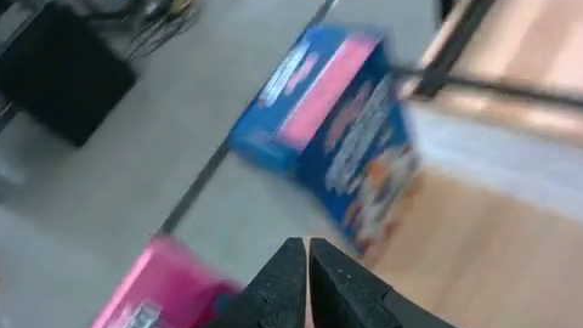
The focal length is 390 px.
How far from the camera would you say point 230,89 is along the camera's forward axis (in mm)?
2040

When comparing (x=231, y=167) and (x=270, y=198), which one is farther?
(x=231, y=167)

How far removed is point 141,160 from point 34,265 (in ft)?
2.512

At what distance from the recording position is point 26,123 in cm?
278.5

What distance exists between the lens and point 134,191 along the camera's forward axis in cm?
190.8

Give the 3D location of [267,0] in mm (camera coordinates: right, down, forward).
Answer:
(-144, -954, 2351)

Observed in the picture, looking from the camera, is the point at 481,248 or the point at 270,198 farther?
the point at 270,198

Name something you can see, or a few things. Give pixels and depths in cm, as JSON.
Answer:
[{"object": "pink box", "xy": [152, 294], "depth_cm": 13.3}]

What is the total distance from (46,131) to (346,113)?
2.960 meters

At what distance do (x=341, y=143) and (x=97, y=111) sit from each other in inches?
96.18

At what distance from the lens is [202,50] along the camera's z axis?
92.45 inches

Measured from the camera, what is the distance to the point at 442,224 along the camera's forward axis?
0.237 m

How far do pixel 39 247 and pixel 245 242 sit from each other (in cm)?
126.3

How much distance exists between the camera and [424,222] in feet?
0.793

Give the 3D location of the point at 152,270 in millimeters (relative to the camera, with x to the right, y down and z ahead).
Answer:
(-51, 39, 139)

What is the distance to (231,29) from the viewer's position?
2.340m

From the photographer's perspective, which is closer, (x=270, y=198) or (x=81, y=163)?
(x=270, y=198)

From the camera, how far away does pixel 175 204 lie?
5.732 ft
